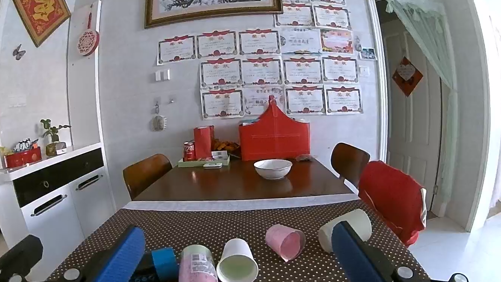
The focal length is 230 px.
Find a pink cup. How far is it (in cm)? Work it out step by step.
Location: (285, 240)
Edge pixels: (274, 251), (295, 229)
Span in pixels = √((295 − 274)² + (251 − 229)²) = 30 px
Real span ≈ 6.2 cm
Distance from the camera = focal length × real span ÷ span in pixels = 230 × 6.2 ÷ 30 = 47.5 cm
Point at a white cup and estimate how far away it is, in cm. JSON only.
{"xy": [237, 267], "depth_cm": 39.1}
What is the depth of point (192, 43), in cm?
142.9
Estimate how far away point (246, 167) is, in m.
1.227
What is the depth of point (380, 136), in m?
1.478
